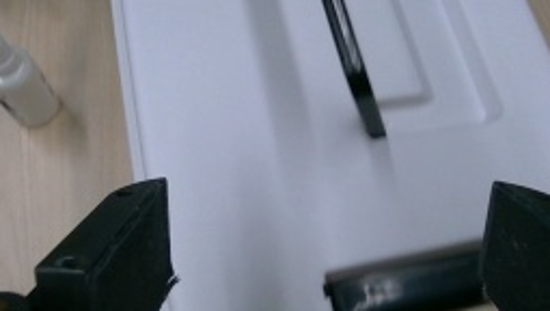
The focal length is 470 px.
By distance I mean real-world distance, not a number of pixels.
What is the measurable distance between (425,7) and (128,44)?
12.9cm

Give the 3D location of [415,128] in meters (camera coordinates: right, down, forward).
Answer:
(0.055, -0.010, 0.182)

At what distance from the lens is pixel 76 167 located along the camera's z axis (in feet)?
1.00

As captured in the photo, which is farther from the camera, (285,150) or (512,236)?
(285,150)

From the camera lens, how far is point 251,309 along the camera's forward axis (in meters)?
0.15

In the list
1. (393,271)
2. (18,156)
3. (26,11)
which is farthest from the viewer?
(26,11)

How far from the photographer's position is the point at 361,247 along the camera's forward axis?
0.16 meters

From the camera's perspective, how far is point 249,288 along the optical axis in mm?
149

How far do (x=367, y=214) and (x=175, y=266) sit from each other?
0.221 feet

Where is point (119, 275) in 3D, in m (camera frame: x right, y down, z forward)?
(-0.024, 0.019, 0.072)

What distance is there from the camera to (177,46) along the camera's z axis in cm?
18.0

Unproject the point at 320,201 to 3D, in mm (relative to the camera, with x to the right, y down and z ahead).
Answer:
(16, 16, 163)

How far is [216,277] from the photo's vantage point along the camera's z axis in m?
0.15

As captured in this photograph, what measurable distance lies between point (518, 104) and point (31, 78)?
0.842 feet

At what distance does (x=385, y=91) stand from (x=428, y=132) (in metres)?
0.02

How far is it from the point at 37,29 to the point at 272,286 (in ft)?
0.94

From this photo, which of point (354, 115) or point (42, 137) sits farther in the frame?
point (42, 137)

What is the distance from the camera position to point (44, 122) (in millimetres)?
312

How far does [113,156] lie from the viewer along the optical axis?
0.31 meters

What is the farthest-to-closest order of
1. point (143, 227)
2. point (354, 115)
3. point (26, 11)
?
point (26, 11) > point (354, 115) > point (143, 227)

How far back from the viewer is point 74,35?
0.34 m

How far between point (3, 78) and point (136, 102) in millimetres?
142

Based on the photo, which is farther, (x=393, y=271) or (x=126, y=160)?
(x=126, y=160)
